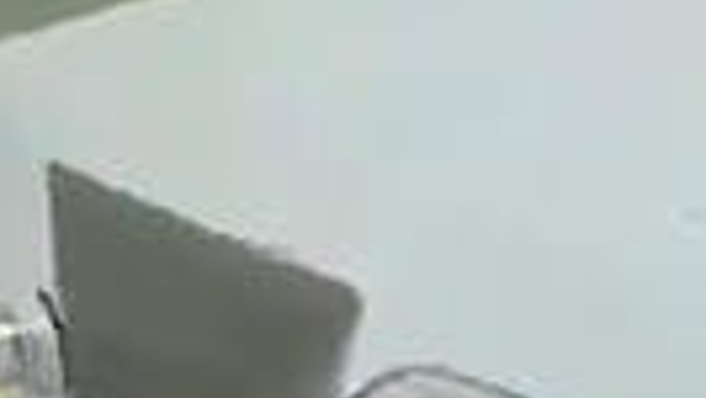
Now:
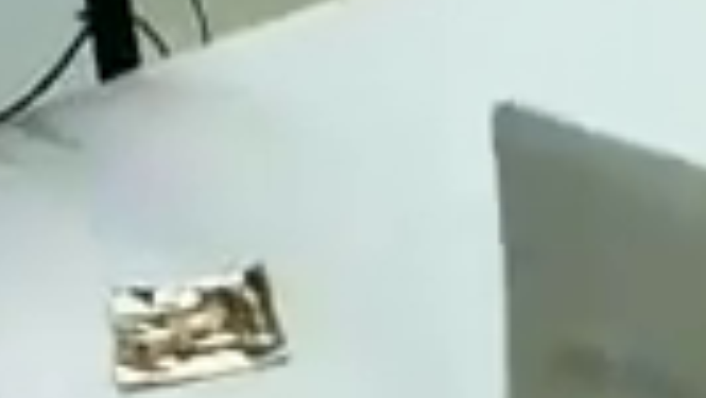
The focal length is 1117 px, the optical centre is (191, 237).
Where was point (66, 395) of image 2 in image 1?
out of view
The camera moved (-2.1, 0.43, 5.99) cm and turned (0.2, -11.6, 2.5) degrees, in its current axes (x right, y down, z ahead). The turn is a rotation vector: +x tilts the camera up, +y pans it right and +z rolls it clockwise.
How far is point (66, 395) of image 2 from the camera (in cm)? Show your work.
Match in image 1: out of view, so can't triangulate
Depth by eye ≈ 40.1 cm
